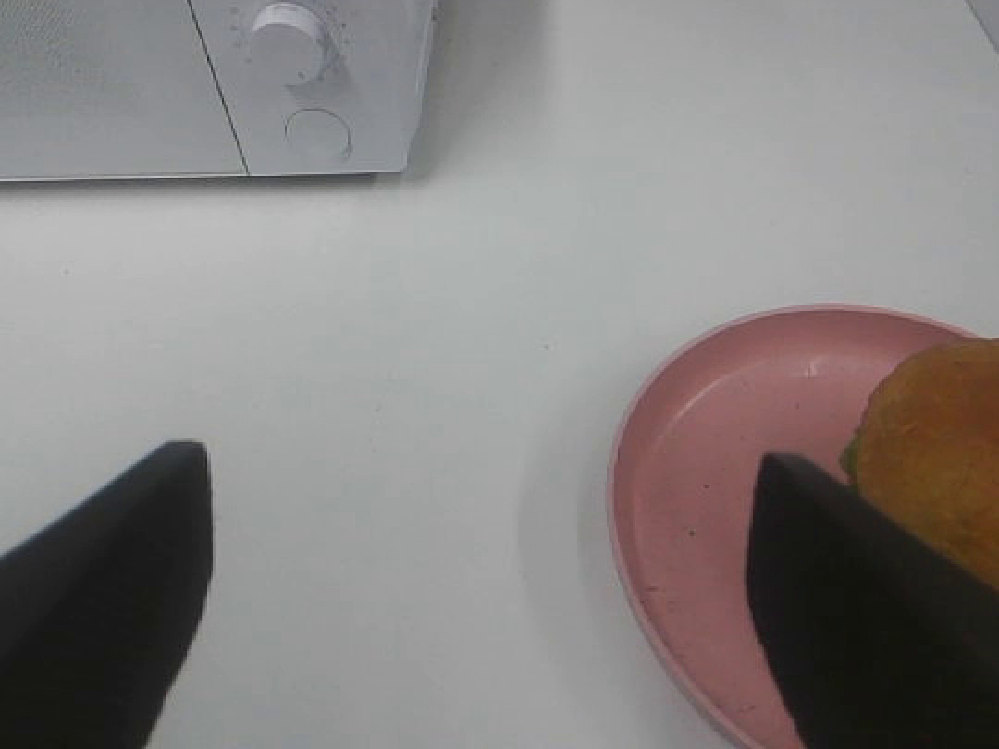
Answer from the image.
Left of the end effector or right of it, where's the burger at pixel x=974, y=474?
right

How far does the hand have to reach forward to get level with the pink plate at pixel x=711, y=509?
20.2 cm

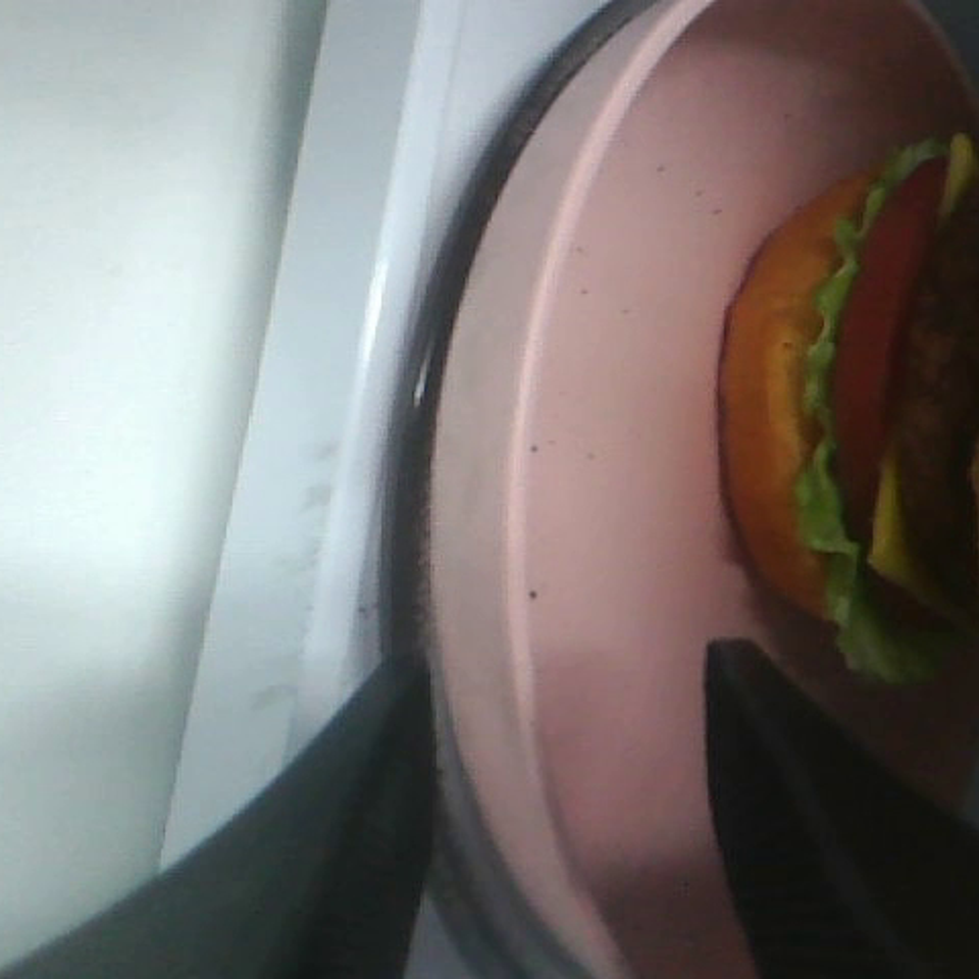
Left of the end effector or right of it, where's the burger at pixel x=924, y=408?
right

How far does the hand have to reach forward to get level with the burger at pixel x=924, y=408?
7.2 cm

